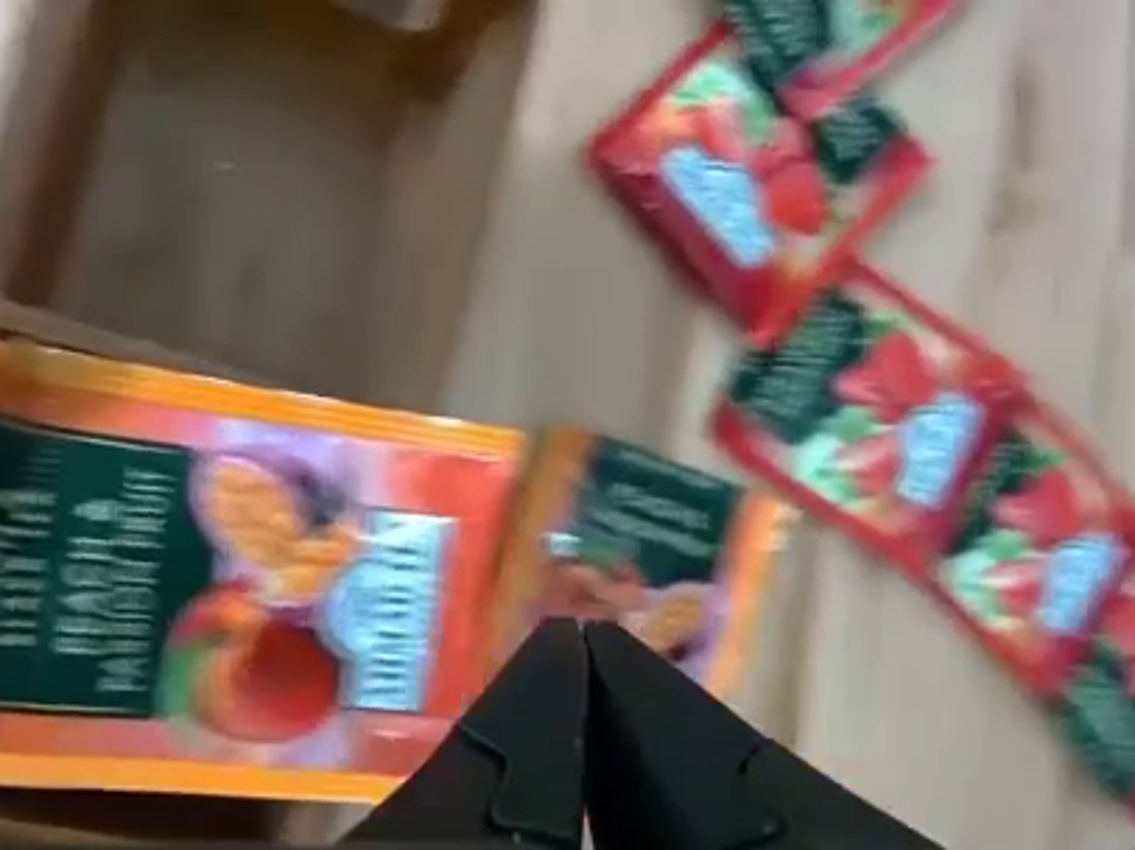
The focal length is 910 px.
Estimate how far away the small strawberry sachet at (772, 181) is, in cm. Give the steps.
Physical size ≈ 6.3 cm
Edges: (660, 78), (847, 250)
Size in pixels = √((847 − 660)² + (250 − 78)²) = 254 px
Depth = focal length × physical size / size in pixels = 910 × 6.3 / 254 = 22.6 cm
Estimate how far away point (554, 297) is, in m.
0.212
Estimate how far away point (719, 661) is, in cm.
22.4
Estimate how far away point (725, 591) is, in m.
0.223
